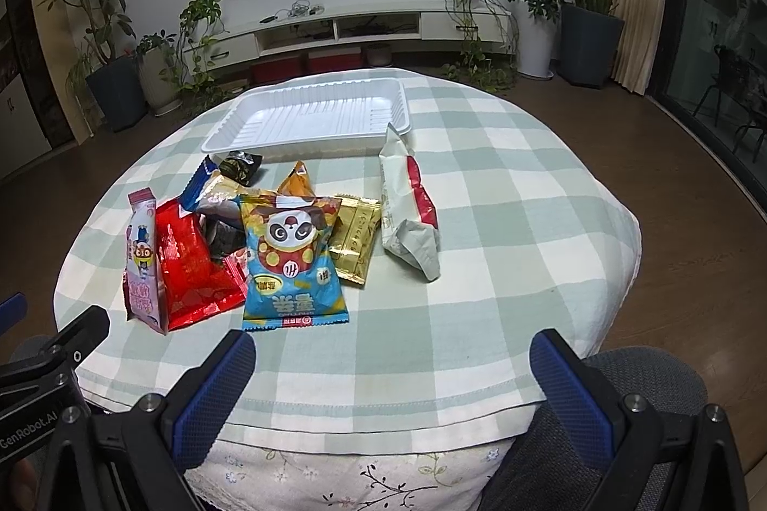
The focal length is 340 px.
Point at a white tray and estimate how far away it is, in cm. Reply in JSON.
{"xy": [328, 113], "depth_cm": 47.1}
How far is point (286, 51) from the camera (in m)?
1.70
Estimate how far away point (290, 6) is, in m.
1.68
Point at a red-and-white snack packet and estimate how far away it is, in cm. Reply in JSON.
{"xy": [410, 226], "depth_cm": 24.4}
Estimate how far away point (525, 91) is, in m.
1.65
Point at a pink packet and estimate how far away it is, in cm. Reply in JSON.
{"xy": [144, 300], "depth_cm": 21.7}
